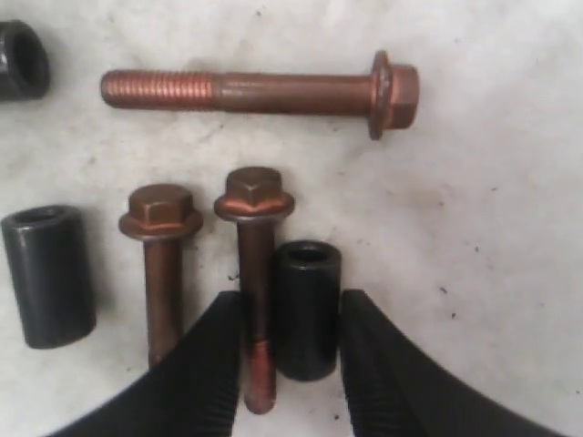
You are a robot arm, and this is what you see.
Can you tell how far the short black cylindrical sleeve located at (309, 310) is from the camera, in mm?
113
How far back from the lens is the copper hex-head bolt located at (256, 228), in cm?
11.2
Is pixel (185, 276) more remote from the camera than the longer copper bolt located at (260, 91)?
Yes
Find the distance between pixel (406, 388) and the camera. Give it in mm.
73
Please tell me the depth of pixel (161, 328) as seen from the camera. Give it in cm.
12.2
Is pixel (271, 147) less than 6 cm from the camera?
No
